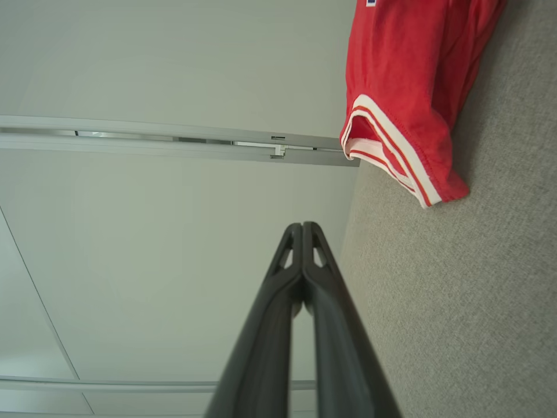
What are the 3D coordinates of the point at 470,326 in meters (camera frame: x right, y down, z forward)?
(0.119, 0.073, 0.169)

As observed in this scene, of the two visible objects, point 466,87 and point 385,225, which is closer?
point 466,87

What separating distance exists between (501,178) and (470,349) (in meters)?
0.105

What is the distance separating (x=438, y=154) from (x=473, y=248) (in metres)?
0.062

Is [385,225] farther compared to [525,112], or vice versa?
[385,225]

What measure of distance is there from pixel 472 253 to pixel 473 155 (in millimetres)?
62

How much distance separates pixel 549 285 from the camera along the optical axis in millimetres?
125

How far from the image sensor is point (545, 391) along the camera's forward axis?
4.90 inches

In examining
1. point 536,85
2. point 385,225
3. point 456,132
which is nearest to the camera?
point 536,85

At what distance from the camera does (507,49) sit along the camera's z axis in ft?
0.493

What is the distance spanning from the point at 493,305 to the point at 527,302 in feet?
0.068

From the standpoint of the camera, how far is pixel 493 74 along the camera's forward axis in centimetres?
15.9

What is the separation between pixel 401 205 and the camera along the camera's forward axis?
250 millimetres

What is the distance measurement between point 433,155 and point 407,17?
0.271ft

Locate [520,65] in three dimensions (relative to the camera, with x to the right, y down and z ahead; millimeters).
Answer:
(131, -78, 143)

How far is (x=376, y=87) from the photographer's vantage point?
0.613ft

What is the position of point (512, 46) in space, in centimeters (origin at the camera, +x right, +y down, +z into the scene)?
(13.1, -9.1, 14.7)

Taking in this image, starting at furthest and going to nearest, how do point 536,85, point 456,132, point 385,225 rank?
1. point 385,225
2. point 456,132
3. point 536,85

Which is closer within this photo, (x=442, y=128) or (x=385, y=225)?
(x=442, y=128)

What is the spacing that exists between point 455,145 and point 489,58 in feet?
0.178

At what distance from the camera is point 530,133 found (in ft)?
0.449

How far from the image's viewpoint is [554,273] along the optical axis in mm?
124

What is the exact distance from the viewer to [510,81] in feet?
0.486
